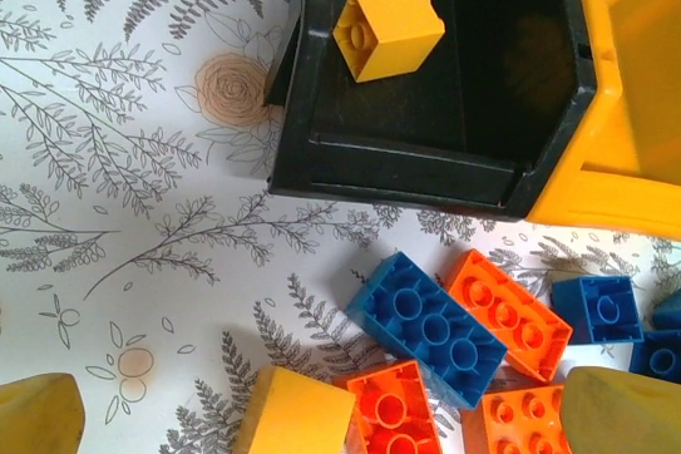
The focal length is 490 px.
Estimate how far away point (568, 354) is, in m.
0.24
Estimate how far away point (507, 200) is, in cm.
21.5
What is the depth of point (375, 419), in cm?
18.9
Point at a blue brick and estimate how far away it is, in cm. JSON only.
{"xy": [409, 314], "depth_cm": 20.6}
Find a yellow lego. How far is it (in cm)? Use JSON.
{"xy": [286, 452], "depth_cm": 16.6}
